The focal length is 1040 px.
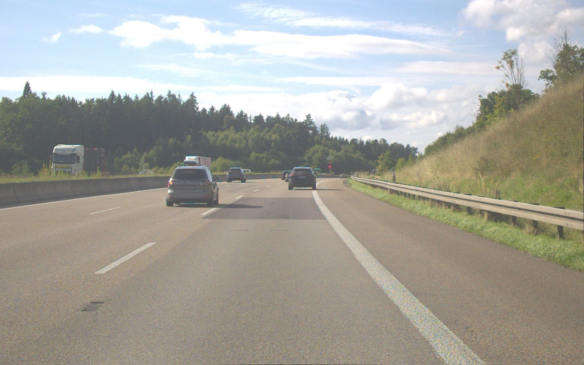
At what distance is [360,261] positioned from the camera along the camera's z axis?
16402mm

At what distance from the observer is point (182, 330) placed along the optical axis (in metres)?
9.73

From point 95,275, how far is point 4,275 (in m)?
1.26

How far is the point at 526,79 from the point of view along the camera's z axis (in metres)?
62.2

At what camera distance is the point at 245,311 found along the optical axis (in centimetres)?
1103

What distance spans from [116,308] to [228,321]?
1.50 metres

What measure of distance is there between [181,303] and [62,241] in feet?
31.8

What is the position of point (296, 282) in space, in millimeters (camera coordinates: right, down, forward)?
(85, 1366, 13771)

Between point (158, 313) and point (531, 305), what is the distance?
165 inches

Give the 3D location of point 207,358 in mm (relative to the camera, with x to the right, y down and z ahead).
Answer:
(-660, 1431, 8364)

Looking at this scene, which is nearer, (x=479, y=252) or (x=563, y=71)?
(x=479, y=252)

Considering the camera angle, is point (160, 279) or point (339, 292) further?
point (160, 279)

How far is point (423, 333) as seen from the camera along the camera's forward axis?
9.71m

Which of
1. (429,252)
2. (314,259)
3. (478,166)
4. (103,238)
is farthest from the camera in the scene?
(478,166)

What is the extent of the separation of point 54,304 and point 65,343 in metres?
2.60

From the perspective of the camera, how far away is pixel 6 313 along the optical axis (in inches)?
422

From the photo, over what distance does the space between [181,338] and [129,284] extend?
171 inches

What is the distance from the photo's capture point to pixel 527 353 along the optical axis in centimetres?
864

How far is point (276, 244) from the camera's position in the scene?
20.4 m

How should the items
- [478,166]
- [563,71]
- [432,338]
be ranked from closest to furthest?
[432,338] < [478,166] < [563,71]

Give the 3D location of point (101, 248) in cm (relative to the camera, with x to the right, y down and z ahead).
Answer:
(-346, 128, 1918)

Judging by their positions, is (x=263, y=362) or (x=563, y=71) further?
(x=563, y=71)

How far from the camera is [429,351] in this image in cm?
870
